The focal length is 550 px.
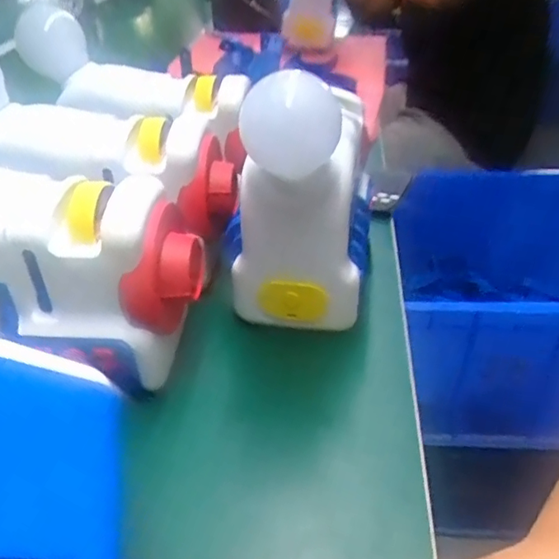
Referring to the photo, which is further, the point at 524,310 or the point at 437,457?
the point at 437,457

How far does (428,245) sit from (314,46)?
1.598ft

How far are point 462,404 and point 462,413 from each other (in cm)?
1.9

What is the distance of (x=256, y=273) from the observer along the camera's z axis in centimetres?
39.5

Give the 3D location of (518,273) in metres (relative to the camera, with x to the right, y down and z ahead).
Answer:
(0.484, -0.013, 1.116)

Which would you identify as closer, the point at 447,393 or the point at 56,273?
the point at 56,273

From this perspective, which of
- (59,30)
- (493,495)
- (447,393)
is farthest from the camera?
(493,495)

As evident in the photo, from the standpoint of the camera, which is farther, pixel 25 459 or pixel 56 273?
pixel 56 273

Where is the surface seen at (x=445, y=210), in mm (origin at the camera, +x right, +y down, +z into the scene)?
(299, -124, 990)

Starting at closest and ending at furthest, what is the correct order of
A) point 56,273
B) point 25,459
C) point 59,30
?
1. point 25,459
2. point 56,273
3. point 59,30

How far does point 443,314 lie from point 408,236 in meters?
0.359

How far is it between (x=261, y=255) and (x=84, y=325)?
12.6 cm

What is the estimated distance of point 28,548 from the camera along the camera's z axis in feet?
0.554

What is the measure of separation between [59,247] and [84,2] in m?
1.694

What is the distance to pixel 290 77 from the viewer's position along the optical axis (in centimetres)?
31.8

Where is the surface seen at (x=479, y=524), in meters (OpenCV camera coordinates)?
(0.362, 0.444, 0.996)

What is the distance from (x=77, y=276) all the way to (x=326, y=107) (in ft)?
0.586

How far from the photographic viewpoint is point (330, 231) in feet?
1.218

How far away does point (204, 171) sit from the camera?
428 millimetres

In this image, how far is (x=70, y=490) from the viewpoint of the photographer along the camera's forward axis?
190 millimetres

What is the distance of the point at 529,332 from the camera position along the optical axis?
0.745m

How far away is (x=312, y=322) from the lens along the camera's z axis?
415 millimetres

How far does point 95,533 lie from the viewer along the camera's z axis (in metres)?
0.185
